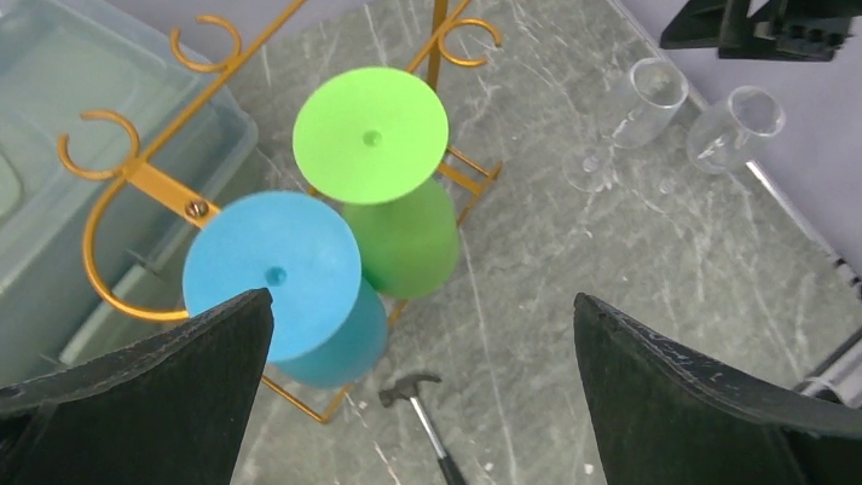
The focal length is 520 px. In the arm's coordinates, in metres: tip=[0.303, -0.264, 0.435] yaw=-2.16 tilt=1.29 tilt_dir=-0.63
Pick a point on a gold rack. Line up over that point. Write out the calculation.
Gold rack: at (136, 172)
Spot straight below the gripper: (368, 416)
Error right in the picture ≈ -0.127 m
Error up in the picture ≈ 0.081 m
Picture right, in the arm's axes = (cos(yaw), sin(yaw)) = (cos(-2.16), sin(-2.16)) = (-0.556, -0.831)
Picture up, in the arm's axes = (-sin(yaw), cos(yaw)) = (0.831, -0.556)
Move = error right × picture right + error up × picture up = -0.127 × (-0.556, -0.831) + 0.081 × (0.831, -0.556) = (0.138, 0.061) m
New position = tip + move = (0.303, -0.264) + (0.138, 0.061) = (0.441, -0.203) m
Length of the move = √(0.138² + 0.061²) = 0.151 m
Lined up before the move (within 0.02 m)? 0.151 ≥ 0.02, so no
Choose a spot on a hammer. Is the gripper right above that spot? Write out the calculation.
Hammer: at (406, 386)
Spot straight below the gripper: (368, 416)
Error right in the picture ≈ 0.036 m
Error up in the picture ≈ 0.030 m
Picture right, in the arm's axes = (cos(yaw), sin(yaw)) = (cos(-2.16), sin(-2.16)) = (-0.556, -0.831)
Picture up, in the arm's axes = (-sin(yaw), cos(yaw)) = (0.831, -0.556)
Move = error right × picture right + error up × picture up = 0.036 × (-0.556, -0.831) + 0.030 × (0.831, -0.556) = (0.005, -0.047) m
New position = tip + move = (0.303, -0.264) + (0.005, -0.047) = (0.308, -0.311) m
Length of the move = √(0.005² + (-0.047)²) = 0.047 m
Lined up (within 0.02 m)? 0.047 ≥ 0.02, so no
